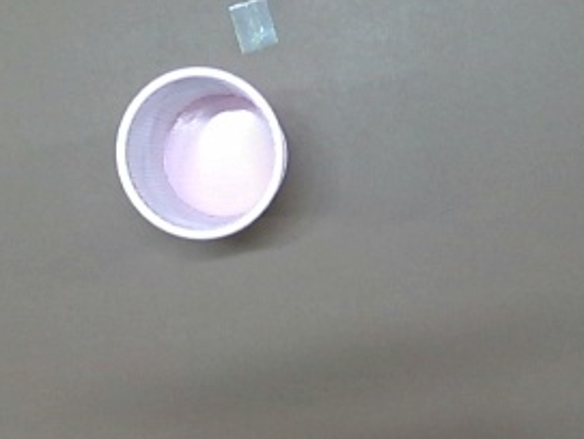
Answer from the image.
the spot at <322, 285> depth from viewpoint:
54.9 cm.
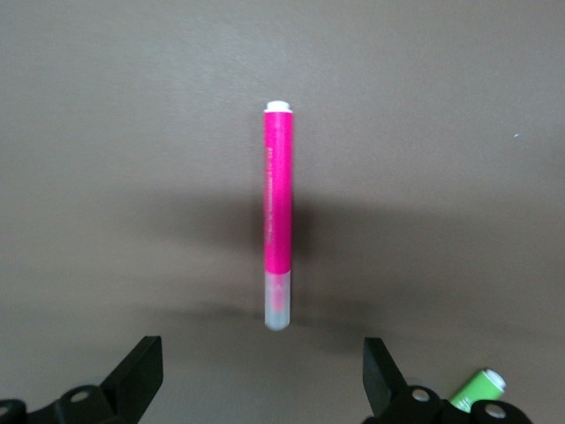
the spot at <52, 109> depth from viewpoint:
19.3 cm.
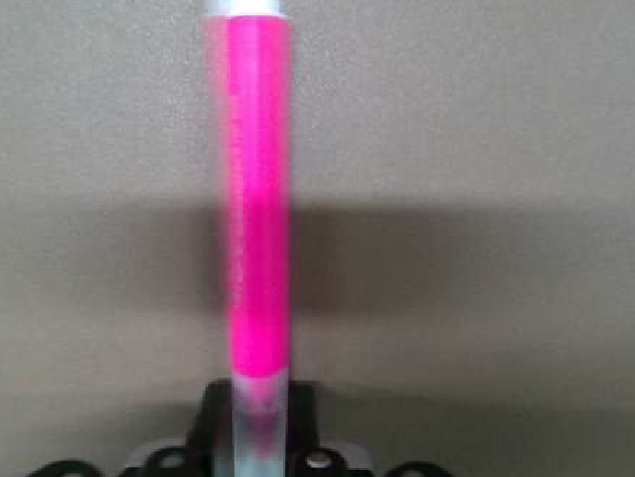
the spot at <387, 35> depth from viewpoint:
14.7 cm.
